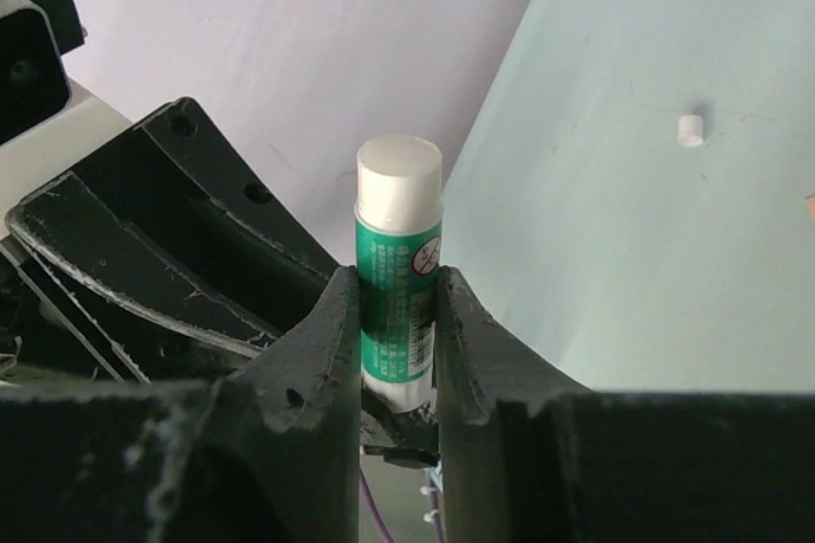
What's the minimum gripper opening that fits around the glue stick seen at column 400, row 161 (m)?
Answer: About 0.017m.
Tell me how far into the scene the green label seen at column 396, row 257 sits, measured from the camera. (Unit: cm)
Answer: About 12.3cm.
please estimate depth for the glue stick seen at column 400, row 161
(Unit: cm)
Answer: About 11.6cm.
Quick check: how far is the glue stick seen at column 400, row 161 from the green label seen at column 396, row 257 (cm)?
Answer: About 2.0cm.
